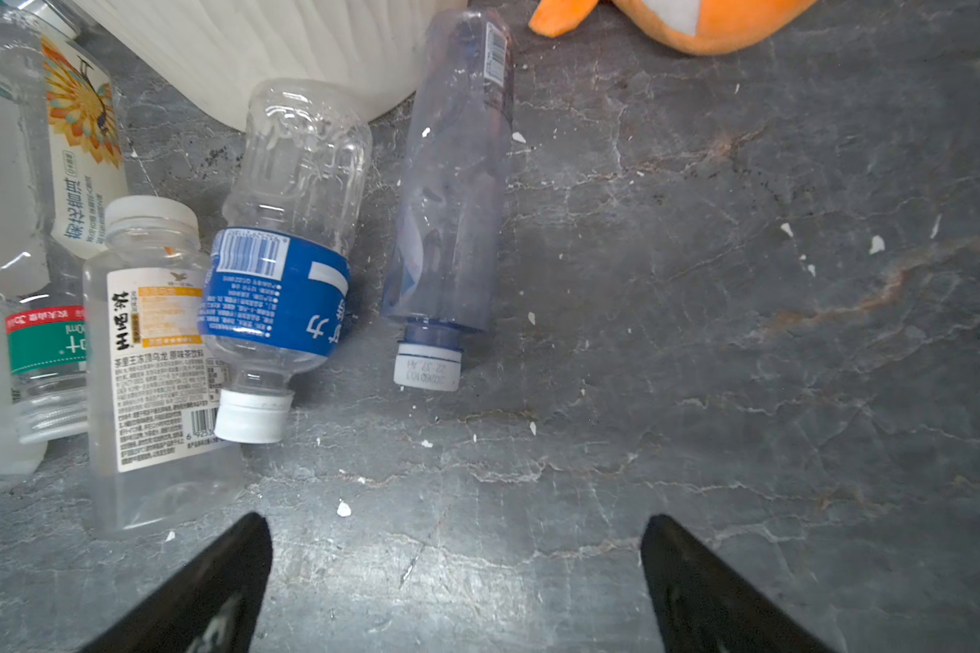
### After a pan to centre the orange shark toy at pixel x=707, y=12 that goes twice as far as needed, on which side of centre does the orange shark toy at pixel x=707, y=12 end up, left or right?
Left.

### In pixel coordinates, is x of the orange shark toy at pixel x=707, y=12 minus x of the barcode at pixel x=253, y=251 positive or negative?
Positive.

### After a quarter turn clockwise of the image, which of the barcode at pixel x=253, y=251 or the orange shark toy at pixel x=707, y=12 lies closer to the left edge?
The barcode.

